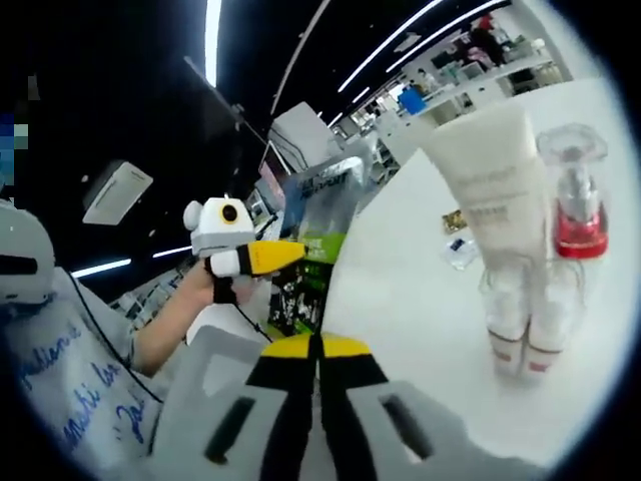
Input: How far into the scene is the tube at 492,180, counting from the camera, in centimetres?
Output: 7 centimetres
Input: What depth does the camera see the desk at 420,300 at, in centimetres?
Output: 24 centimetres
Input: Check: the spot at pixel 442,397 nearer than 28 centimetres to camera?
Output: yes
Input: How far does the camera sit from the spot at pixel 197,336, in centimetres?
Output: 25 centimetres
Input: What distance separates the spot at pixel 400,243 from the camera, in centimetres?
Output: 39 centimetres
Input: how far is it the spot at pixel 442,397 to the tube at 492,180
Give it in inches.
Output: 7 inches
